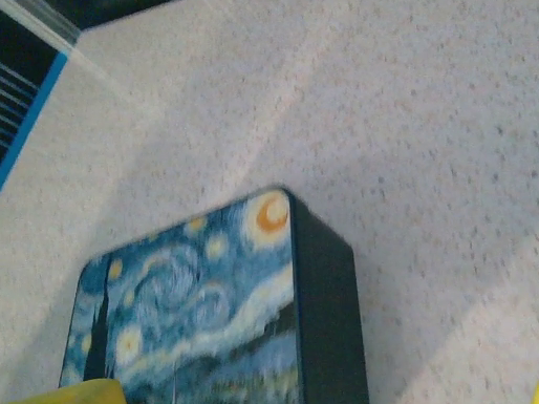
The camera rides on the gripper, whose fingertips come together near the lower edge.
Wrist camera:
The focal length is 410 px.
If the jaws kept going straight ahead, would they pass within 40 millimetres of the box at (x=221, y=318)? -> No
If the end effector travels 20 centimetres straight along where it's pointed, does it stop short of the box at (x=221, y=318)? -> No
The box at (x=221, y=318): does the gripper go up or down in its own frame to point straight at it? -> Down
